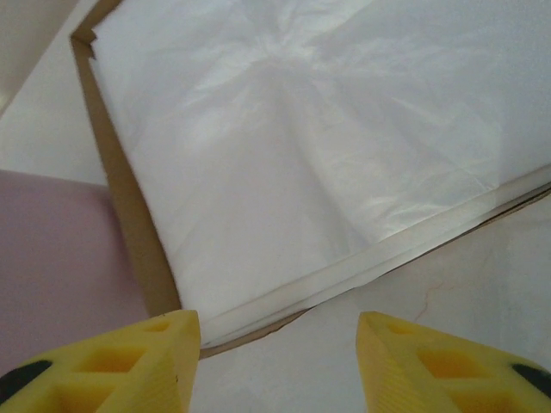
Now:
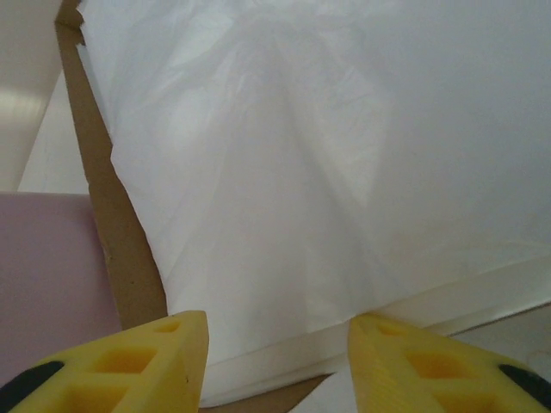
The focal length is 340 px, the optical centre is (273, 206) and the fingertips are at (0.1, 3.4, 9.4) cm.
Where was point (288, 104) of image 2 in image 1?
[290, 124]
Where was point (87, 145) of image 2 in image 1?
[103, 144]
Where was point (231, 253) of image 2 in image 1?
[238, 229]
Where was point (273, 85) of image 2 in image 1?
[279, 111]
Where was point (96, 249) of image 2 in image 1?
[112, 225]
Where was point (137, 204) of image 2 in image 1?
[150, 193]
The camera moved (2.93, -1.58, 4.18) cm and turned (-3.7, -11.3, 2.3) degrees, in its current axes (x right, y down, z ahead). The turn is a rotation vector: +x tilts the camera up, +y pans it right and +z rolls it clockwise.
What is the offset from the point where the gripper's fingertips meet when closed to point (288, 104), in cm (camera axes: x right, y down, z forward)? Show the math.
Same point in image 1: (290, 124)
Lens distortion: small
Without the rotation = (290, 124) rotated by (3.7, 11.3, -2.3) degrees = (356, 95)
Shift in x = 356 − 288 = 68 px
Pixels from centre = 356 − 273 = 83 px
Depth = (focal length × move right − pixels from centre × move ahead) / shift = (340 × 2.93 − 83 × 4.18) / 68 = (996.2 − 346.94) / 68 = 649.26 / 68 = 9.5 cm
Right of the camera = (x − centre x) × depth / focal length = (288 − 273) × 9.5 / 340 = 0.4 cm
Down from the camera = (y − centre y) × depth / focal length = (104 − 206) × 9.5 / 340 = -2.9 cm
Offset = (right, down, depth) − fingertips = (0.4, -2.9, 9.5) − (0.1, 3.4, 9.4) = (0.3, -6.3, 0.1) cm
Between the fingers? no
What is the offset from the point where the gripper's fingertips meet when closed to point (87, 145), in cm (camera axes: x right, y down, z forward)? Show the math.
Same point in image 1: (103, 144)
Lens distortion: small
Without the rotation = (103, 144) rotated by (3.7, 11.3, -2.3) degrees = (176, 132)
Shift in x = 176 − 87 = 89 px
Pixels from centre = 176 − 273 = -97 px
Depth = (focal length × move right − pixels from centre × move ahead) / shift = (340 × 2.93 − (-97) × 4.18) / 89 = (996.2 − (-405.46)) / 89 = 1401.66 / 89 = 15.7 cm
Right of the camera = (x − centre x) × depth / focal length = (87 − 273) × 15.7 / 340 = -8.6 cm
Down from the camera = (y − centre y) × depth / focal length = (145 − 206) × 15.7 / 340 = -2.8 cm
Offset = (right, down, depth) − fingertips = (-8.6, -2.8, 15.7) − (0.1, 3.4, 9.4) = (-8.7, -6.2, 6.3) cm
Between the fingers? no
